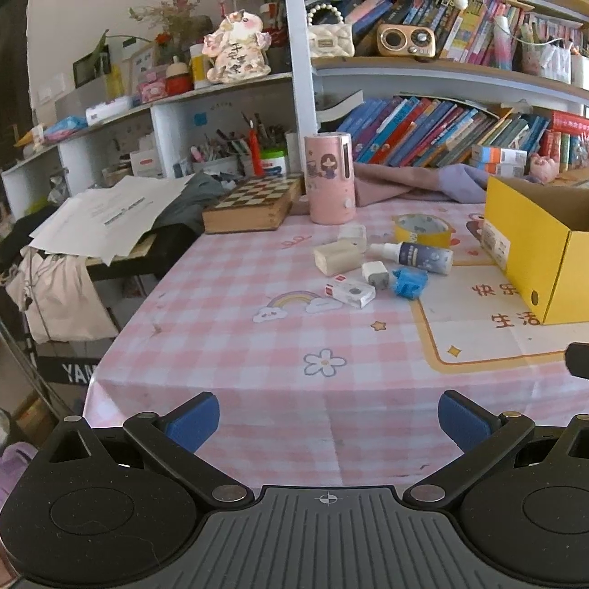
Which side of the photo, top or bottom, should a crop start from so that the white charger plug disappears before the pink cylinder at <330, 178>?
(1) top
(2) bottom
(2)
If a sheet slid horizontally across the camera's lens and covered the yellow tape roll before the pink cylinder at <330, 178>, which side did it come in from, right or left?
(1) right
(2) left
(1)
To place a cup beside the pink cylinder at <330, 178> on the side away from the yellow tape roll, should it go right or left of the pink cylinder at <330, 178> in the image?
(1) left
(2) right
(1)
